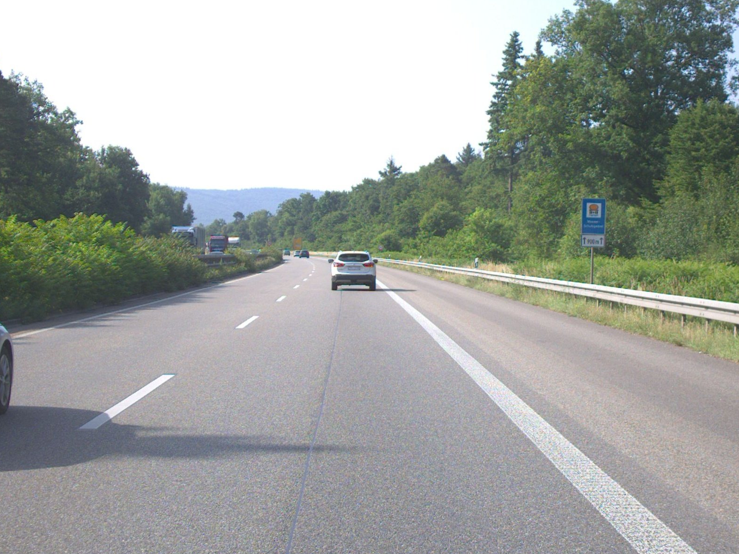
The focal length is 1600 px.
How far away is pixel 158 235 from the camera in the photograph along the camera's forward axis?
200ft

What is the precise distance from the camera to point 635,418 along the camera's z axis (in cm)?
1473

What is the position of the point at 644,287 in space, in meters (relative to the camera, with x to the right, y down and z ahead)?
(5.82, 0.23, 33.94)

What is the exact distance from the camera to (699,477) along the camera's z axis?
35.7 ft

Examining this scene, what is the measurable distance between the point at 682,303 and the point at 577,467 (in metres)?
18.9

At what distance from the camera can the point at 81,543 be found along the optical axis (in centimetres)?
826

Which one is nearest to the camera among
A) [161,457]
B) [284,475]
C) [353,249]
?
[284,475]

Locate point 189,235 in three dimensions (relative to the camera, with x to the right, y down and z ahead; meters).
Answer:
(-8.01, -1.85, 71.53)

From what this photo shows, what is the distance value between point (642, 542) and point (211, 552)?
227 cm

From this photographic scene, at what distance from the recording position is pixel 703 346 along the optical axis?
1007 inches

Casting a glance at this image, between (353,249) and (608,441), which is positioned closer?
(608,441)

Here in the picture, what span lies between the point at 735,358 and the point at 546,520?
14.5 metres

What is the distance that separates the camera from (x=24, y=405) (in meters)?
15.6

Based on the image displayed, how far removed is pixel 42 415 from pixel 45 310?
1990cm

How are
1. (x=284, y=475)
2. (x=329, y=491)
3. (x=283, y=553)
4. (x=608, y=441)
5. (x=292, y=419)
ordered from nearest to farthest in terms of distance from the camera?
(x=283, y=553)
(x=329, y=491)
(x=284, y=475)
(x=608, y=441)
(x=292, y=419)

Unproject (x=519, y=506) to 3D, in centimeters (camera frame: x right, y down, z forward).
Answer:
(89, 135, 951)

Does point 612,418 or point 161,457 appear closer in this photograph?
point 161,457

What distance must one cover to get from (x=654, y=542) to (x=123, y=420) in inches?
273

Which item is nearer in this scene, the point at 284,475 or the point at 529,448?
the point at 284,475

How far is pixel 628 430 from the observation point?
1373 centimetres

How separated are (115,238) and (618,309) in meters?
18.5

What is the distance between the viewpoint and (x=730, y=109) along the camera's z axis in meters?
75.1

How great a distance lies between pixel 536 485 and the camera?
10.4 metres
